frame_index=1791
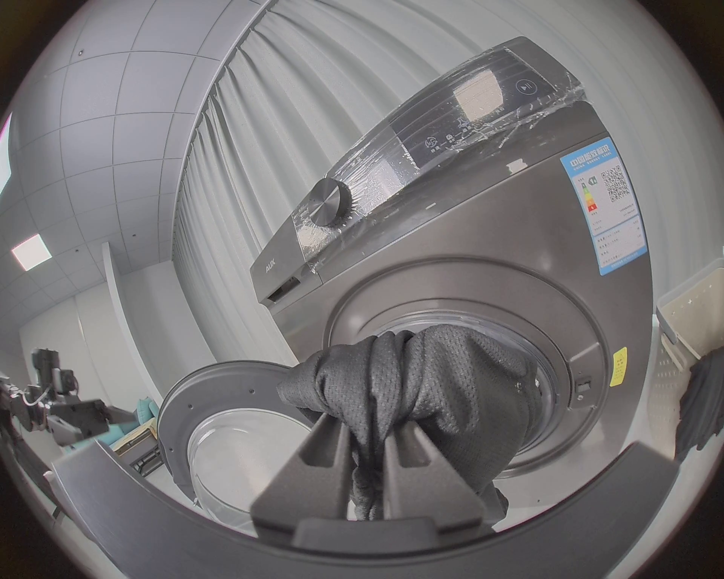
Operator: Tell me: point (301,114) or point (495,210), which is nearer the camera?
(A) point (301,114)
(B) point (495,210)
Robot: B
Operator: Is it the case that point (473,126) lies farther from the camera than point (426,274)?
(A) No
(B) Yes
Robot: A
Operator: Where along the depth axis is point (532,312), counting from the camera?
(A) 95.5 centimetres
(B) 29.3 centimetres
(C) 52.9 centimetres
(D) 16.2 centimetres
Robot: D
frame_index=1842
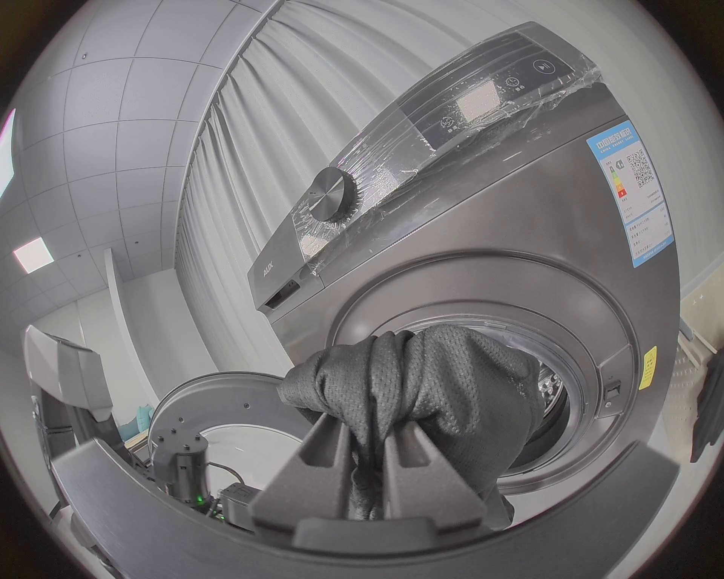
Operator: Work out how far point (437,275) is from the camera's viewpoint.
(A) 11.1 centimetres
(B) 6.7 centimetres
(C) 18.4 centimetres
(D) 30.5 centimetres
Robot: C
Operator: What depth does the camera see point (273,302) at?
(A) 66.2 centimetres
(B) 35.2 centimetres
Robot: B
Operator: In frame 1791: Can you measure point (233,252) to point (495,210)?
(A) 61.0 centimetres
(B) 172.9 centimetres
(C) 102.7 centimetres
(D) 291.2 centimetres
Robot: B
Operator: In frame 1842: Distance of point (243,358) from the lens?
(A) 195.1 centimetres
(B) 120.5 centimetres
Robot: A
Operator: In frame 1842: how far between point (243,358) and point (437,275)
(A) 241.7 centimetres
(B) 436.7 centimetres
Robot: A
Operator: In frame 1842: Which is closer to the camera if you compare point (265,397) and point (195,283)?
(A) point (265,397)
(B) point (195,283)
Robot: A
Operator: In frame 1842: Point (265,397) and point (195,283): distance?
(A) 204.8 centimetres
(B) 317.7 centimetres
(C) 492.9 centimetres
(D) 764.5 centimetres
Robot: B
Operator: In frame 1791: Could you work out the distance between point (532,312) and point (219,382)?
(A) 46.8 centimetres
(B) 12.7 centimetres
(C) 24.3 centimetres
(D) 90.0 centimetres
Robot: A
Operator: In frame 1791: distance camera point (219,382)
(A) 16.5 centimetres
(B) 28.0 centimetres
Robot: B
